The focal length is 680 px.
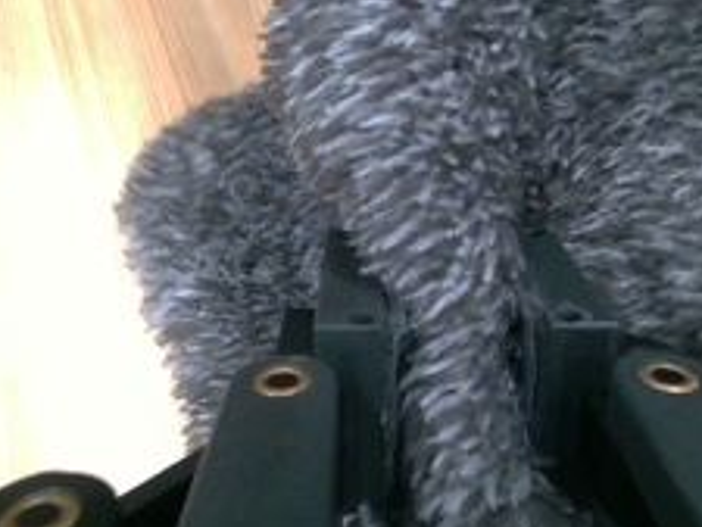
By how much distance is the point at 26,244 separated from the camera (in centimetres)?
15.7

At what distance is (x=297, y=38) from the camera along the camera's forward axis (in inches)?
3.49

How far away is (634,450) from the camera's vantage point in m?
0.063

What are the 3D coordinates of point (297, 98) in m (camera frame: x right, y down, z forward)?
(-0.007, -0.022, 0.089)

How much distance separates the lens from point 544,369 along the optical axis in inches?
2.93

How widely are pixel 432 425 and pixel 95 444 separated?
0.281ft

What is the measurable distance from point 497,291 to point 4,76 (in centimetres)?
15.6

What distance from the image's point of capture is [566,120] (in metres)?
0.091

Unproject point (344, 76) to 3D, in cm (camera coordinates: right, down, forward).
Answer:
(-0.1, -2.4, 8.6)

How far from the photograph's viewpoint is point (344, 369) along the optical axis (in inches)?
2.95

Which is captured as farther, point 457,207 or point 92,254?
point 92,254

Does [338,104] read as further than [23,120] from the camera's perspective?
No

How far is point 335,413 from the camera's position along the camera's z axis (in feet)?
0.214

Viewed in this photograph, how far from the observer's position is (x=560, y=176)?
3.67 inches

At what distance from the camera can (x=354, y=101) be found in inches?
3.37

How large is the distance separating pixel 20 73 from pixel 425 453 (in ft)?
0.517

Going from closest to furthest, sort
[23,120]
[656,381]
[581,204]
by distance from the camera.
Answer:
[656,381] < [581,204] < [23,120]

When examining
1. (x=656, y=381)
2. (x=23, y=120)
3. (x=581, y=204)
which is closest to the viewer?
(x=656, y=381)

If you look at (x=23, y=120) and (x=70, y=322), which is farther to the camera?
(x=23, y=120)

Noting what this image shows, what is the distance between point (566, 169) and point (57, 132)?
0.130 metres

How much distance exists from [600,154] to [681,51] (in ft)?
0.055

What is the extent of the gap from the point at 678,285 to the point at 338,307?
0.153ft

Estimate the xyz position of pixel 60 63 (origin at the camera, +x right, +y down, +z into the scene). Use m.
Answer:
(-0.077, -0.053, 0.180)
